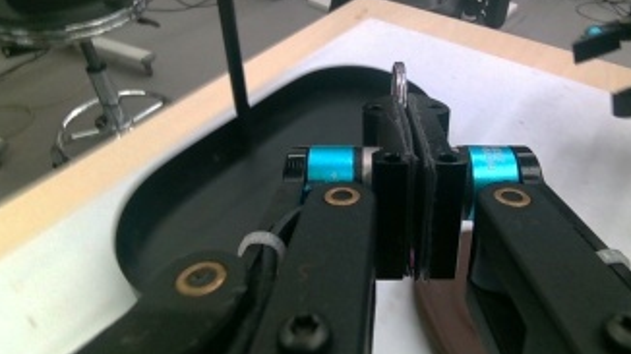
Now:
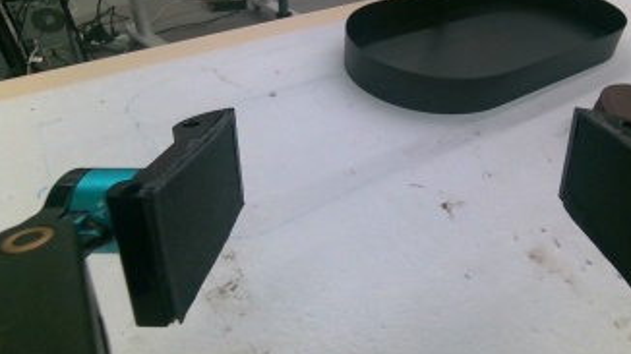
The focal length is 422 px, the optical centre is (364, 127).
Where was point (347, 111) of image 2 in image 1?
out of view
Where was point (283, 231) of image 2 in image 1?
out of view
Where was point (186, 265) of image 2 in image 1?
on the gripper
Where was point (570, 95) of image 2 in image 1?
hidden
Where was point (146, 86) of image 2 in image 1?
out of view
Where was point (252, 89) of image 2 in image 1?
out of view
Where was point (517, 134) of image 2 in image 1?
hidden
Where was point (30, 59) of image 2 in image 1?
out of view
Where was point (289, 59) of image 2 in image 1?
[52, 285]
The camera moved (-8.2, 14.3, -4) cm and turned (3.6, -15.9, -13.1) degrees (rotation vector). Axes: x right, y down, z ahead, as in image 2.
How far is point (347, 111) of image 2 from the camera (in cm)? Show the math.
Match in image 1: out of view, so can't triangulate
Depth ≈ 30.3 cm
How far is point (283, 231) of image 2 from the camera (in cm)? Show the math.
Match in image 1: out of view, so can't triangulate
Depth ≈ 21.3 cm
